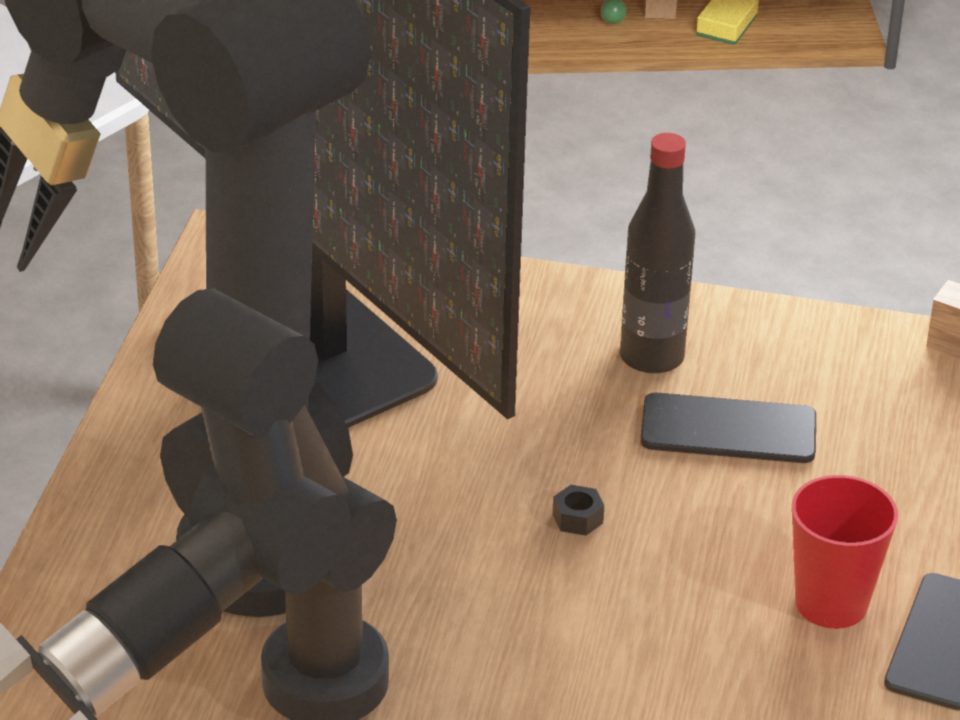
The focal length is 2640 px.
object length the phone located at (729, 427) (feet):
0.5
the bottle grasp width (feet):
0.2
physical length of the cup (feet):
0.4
